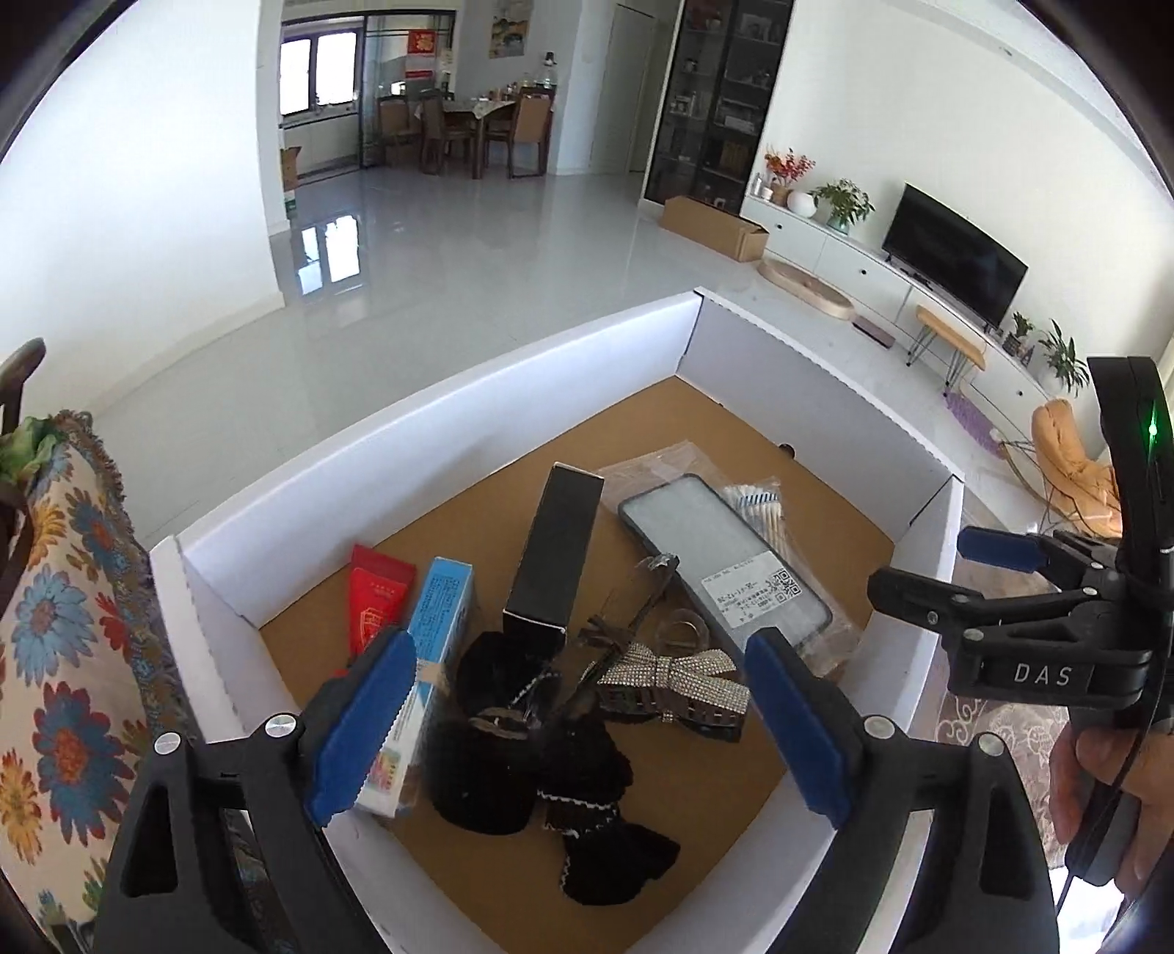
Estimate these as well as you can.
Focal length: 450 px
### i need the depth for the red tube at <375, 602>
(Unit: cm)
24.0cm

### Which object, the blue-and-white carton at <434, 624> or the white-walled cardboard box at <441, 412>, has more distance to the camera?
the white-walled cardboard box

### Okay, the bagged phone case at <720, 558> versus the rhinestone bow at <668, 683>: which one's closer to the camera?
the rhinestone bow

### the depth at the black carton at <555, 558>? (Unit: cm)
23.3cm

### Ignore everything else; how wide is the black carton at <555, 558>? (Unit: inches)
1.3in

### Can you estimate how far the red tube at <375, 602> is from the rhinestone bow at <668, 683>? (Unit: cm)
16.9cm

